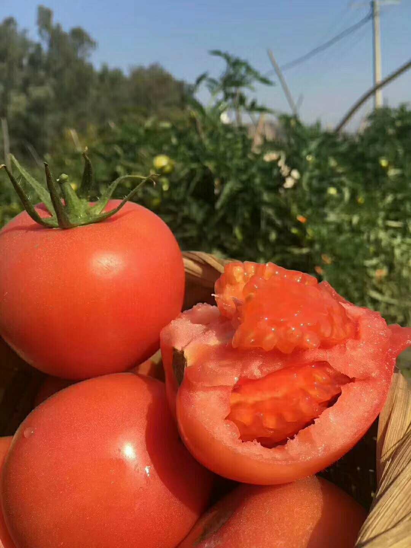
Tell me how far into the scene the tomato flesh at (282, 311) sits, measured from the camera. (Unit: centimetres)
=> About 21.3 centimetres.
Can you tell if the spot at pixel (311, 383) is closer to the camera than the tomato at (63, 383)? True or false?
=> true
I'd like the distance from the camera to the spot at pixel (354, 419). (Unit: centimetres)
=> Depth: 21.2 centimetres.
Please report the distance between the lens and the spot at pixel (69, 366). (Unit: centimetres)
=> Around 25.9 centimetres.
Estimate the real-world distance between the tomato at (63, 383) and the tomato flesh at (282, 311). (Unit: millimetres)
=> Looks like 111 millimetres.
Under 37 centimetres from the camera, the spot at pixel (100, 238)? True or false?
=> true
